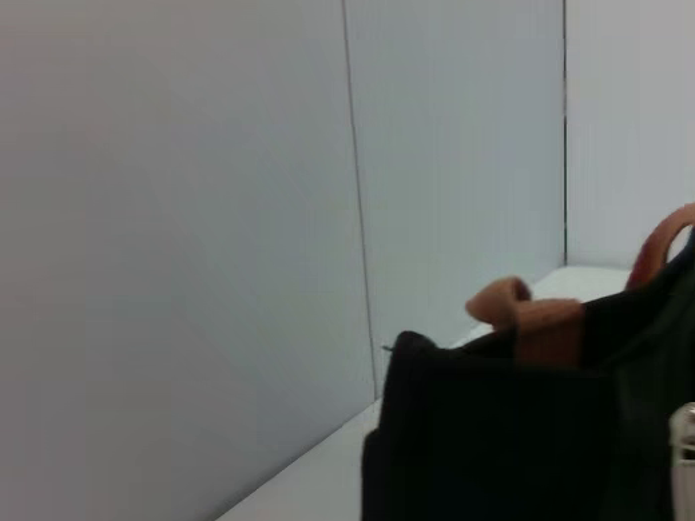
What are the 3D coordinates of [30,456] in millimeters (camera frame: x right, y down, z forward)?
(-148, 91, 378)

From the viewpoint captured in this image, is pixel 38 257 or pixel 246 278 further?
pixel 246 278

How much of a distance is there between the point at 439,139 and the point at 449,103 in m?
0.03

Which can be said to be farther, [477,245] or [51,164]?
[477,245]

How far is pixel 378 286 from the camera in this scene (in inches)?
24.06

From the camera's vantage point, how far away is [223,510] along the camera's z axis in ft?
1.62

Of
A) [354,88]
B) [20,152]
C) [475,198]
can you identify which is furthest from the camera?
[475,198]

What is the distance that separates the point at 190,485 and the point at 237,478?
4.0cm

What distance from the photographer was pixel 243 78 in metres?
0.47

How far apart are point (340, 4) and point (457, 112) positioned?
0.18 metres

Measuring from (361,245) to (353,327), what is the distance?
0.06 metres

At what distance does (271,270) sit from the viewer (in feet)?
1.67

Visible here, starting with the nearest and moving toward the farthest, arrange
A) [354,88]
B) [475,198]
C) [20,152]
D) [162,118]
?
[20,152]
[162,118]
[354,88]
[475,198]

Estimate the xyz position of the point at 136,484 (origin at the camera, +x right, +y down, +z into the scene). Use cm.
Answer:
(-11.3, 12.0, 43.4)

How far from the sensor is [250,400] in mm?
503

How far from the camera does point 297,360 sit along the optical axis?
0.54 meters

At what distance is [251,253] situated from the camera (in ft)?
1.61

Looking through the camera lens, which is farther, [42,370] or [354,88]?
[354,88]

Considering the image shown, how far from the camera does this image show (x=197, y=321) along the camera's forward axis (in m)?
0.46

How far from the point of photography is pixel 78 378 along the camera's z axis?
397 millimetres

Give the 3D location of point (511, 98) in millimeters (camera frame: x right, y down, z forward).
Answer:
(152, -152, 769)

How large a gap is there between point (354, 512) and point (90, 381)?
180 millimetres

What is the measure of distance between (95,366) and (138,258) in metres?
0.06
